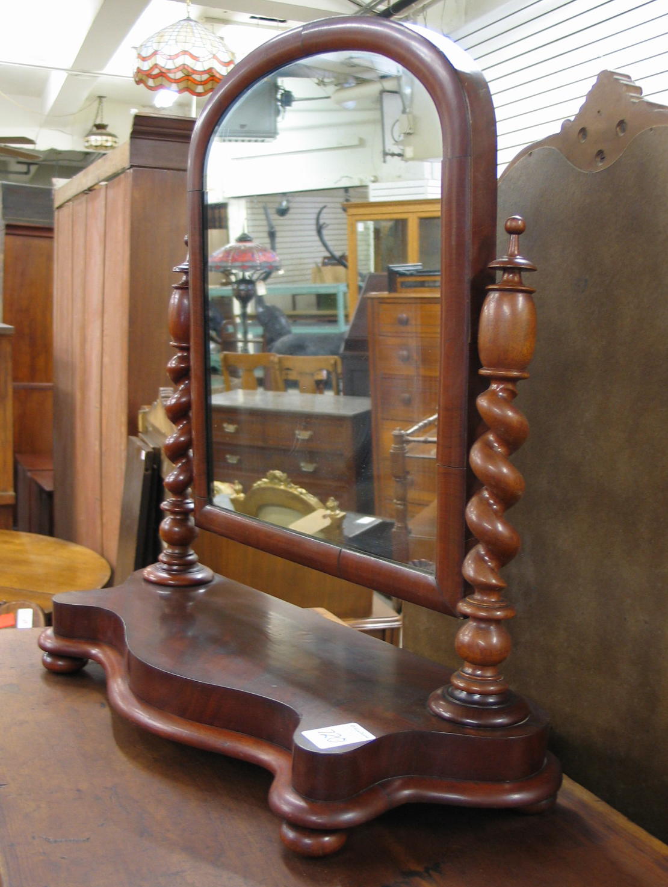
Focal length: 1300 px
Between the bun foot at pixel (312, 840) and the mirror glass at pixel (328, 304), the one that comes first in depth is the bun foot.
The photo places the wooden base platform at pixel (295, 703) at a depth of 4 feet.
Measured in 3D, the distance from the bun foot at pixel (312, 840) to the mirror glass at pixel (328, 304) is 2 feet.
